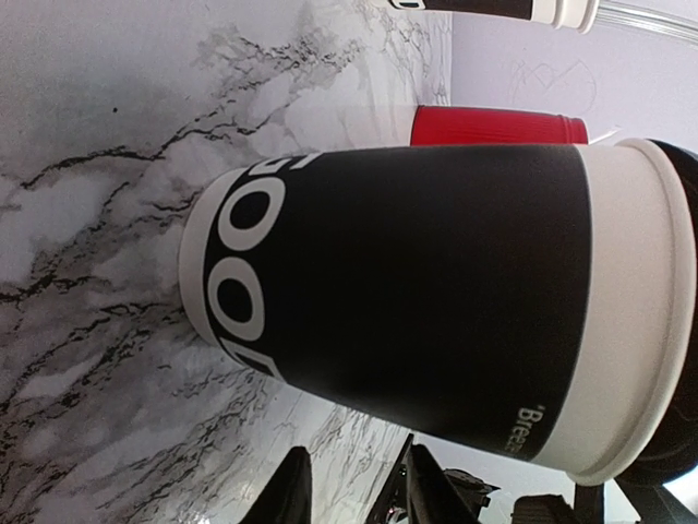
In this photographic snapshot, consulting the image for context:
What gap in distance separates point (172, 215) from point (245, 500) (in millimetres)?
120

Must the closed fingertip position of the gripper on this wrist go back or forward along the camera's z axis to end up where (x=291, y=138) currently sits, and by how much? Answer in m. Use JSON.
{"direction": "forward", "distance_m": 0.042}

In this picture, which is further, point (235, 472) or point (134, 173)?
point (235, 472)

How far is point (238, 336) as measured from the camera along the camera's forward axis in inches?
3.34

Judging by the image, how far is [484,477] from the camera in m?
0.662

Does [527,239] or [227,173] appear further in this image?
[227,173]

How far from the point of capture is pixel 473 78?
548mm

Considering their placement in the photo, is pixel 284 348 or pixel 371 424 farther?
pixel 371 424

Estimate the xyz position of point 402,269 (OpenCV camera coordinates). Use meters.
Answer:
(0.008, 0.000, 0.062)

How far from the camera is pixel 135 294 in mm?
79

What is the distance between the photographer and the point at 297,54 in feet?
0.414

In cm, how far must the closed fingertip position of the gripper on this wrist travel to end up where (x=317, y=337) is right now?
4.6

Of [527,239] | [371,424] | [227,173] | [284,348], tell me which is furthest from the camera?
[371,424]

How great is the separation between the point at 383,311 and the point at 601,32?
0.707m

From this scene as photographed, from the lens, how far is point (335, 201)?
73mm

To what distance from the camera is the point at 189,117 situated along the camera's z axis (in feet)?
0.281

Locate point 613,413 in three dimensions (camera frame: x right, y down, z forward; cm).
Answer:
(4.3, 2.4, 4.8)

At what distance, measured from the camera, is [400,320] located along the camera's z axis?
6.1 centimetres

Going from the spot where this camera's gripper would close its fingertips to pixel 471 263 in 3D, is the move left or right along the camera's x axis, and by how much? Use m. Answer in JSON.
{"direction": "right", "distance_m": 0.017}

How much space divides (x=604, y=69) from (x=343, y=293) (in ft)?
2.203

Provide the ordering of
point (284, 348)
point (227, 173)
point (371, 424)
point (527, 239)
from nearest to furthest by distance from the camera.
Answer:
1. point (527, 239)
2. point (284, 348)
3. point (227, 173)
4. point (371, 424)

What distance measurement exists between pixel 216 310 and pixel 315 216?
0.036m

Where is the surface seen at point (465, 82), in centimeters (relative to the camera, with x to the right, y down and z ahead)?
(18.6, -31.8, 55.5)

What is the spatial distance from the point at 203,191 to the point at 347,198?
4.9 centimetres

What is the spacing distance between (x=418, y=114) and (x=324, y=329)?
0.951 ft

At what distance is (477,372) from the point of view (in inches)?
2.23

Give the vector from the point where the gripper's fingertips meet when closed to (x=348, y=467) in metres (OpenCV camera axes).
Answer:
(-0.007, 0.100, 0.164)
